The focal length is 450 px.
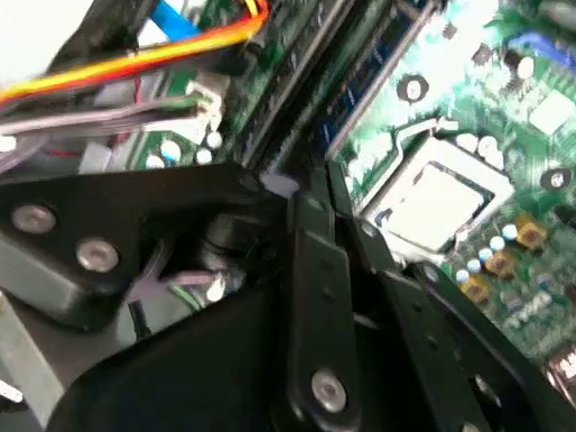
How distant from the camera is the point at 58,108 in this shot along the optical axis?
0.118 metres

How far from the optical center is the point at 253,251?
114 millimetres

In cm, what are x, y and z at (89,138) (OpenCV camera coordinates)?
(-8.7, -3.4, 19.1)

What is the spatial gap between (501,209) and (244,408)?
0.164 m

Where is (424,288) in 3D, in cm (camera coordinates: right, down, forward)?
(3.5, 1.8, 11.4)

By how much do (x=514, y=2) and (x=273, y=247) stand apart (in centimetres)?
11.9

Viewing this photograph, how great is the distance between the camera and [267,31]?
0.152 m

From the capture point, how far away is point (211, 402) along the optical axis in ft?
0.205

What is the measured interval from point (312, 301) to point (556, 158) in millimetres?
149

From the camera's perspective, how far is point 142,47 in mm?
112

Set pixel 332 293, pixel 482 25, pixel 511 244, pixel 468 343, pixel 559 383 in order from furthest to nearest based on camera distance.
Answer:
1. pixel 559 383
2. pixel 511 244
3. pixel 482 25
4. pixel 468 343
5. pixel 332 293

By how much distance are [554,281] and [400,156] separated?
0.107 meters

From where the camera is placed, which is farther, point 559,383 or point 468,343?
point 559,383

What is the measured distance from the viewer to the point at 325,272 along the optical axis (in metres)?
0.093

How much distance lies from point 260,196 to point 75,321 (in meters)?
0.058

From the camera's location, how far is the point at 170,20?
0.118 metres

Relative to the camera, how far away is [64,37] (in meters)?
0.173

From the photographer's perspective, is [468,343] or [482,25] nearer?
[468,343]

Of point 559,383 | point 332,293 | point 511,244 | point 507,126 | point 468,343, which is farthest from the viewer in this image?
point 559,383

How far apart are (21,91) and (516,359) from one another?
140 millimetres

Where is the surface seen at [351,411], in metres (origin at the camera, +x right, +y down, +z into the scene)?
(0.009, 0.028, 0.065)

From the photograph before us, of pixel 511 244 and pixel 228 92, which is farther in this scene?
pixel 511 244

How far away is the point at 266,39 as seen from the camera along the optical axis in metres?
0.154
